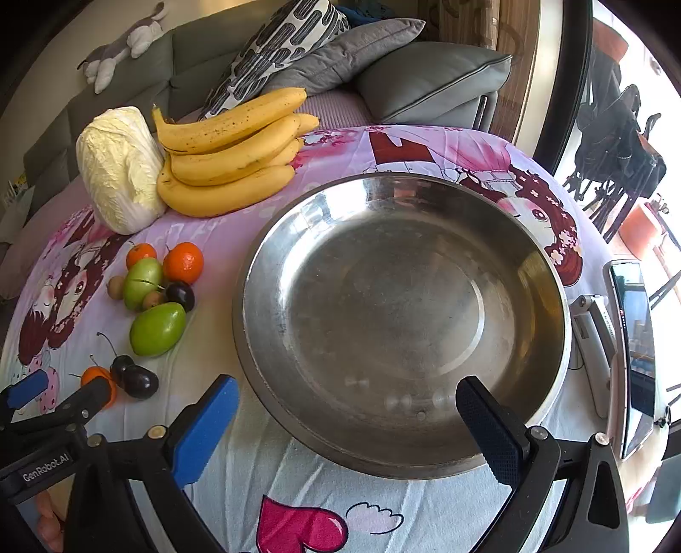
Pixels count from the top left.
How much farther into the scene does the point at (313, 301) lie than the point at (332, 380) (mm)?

32

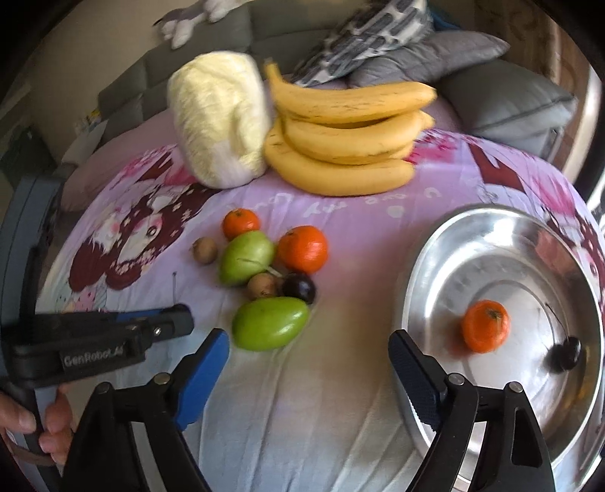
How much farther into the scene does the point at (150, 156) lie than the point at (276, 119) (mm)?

203

